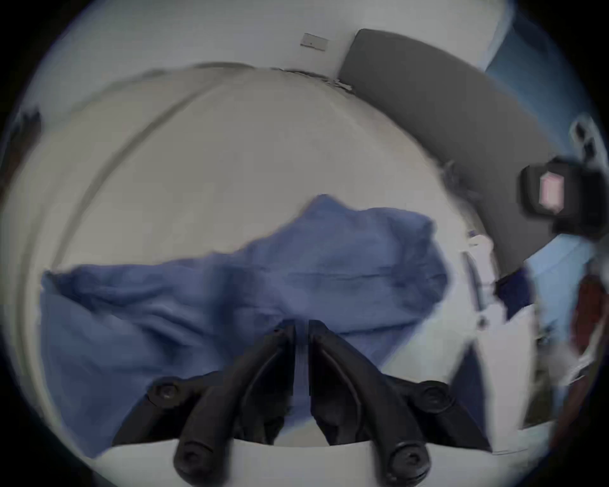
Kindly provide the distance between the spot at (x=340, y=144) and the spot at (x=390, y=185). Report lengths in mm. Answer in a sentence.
The spot at (x=340, y=144) and the spot at (x=390, y=185) sit about 128 millimeters from each other.
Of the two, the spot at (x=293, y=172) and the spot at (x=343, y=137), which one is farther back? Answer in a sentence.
Comparing the spot at (x=293, y=172) with the spot at (x=343, y=137), the object at greater depth is the spot at (x=343, y=137).
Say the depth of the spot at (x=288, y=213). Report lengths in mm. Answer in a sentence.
From the lens, the spot at (x=288, y=213) is about 193 millimeters away.
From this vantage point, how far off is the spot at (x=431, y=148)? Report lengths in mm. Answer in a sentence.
The camera sees the spot at (x=431, y=148) at a depth of 566 millimeters.
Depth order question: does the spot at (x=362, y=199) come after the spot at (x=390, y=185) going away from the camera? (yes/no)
No
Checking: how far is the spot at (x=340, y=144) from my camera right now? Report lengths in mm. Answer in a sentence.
The distance from the camera to the spot at (x=340, y=144) comes out to 322 millimeters.
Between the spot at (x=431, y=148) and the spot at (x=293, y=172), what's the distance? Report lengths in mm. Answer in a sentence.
The segment joining the spot at (x=431, y=148) and the spot at (x=293, y=172) has a length of 713 millimeters.
